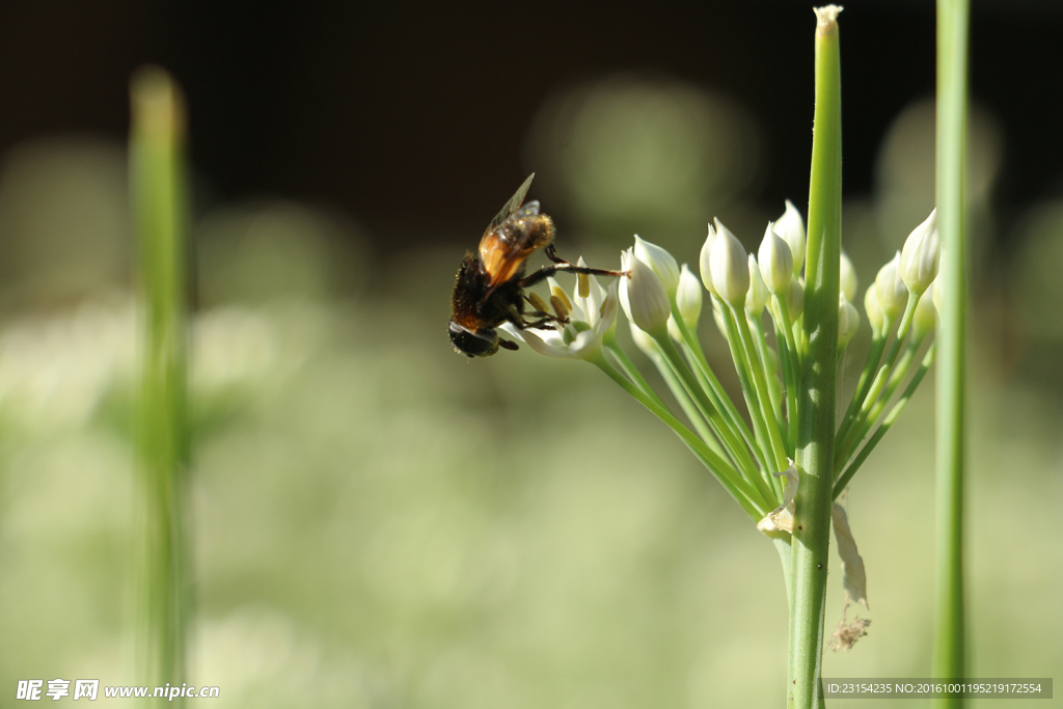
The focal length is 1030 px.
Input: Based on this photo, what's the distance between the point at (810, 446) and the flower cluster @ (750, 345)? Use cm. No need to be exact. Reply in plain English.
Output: Best guess: 1 centimetre.
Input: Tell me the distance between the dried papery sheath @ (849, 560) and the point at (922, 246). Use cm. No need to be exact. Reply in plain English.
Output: Around 2 centimetres, point to point.
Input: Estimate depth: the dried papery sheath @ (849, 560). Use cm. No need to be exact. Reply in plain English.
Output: It's about 8 centimetres away.
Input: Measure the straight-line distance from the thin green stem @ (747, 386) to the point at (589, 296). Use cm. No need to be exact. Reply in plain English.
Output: Looks like 2 centimetres.
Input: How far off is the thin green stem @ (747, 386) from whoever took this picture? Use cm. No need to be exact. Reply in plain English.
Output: The depth is 7 centimetres.
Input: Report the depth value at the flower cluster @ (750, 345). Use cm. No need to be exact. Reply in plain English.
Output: Looks like 7 centimetres.
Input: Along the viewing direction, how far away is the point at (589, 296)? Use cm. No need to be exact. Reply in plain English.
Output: About 9 centimetres.
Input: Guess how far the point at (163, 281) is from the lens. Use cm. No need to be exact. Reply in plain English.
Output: Close to 5 centimetres.
